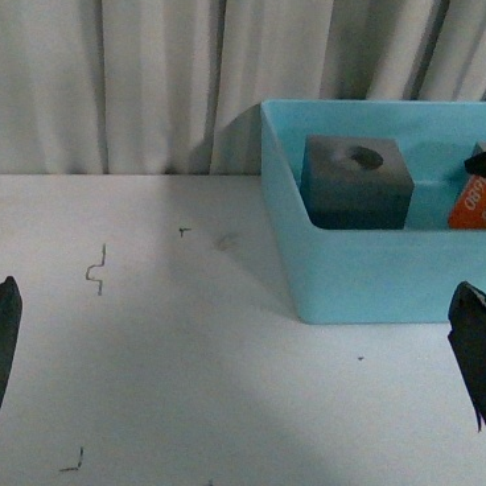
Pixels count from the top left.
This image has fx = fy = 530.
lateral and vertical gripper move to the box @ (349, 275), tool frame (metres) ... 0.121 right; 0.192 down
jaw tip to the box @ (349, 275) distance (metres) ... 0.322
